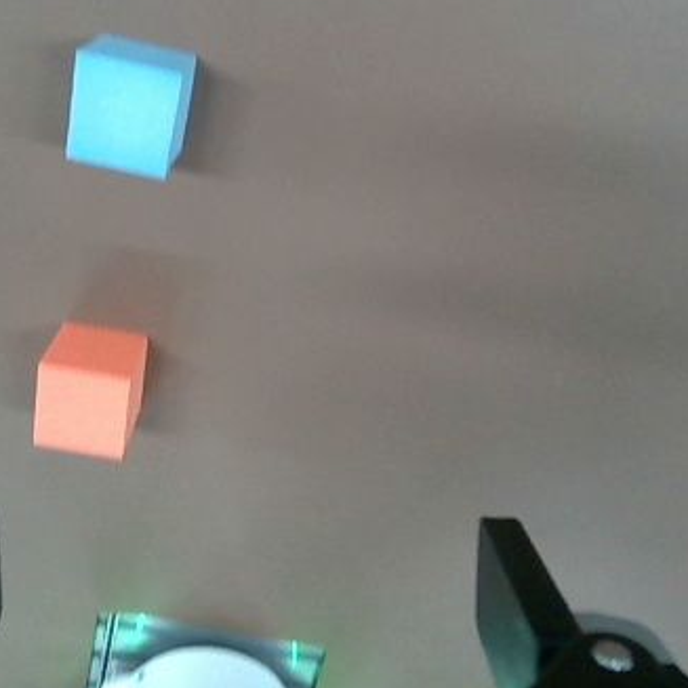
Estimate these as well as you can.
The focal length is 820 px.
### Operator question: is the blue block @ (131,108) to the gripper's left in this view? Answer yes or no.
yes

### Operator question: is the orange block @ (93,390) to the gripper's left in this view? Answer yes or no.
yes

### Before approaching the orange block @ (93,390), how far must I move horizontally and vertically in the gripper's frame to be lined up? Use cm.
left 11.9, down 7.9

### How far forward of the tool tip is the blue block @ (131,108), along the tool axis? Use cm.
30.6

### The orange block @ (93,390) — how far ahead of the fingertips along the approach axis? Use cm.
35.5

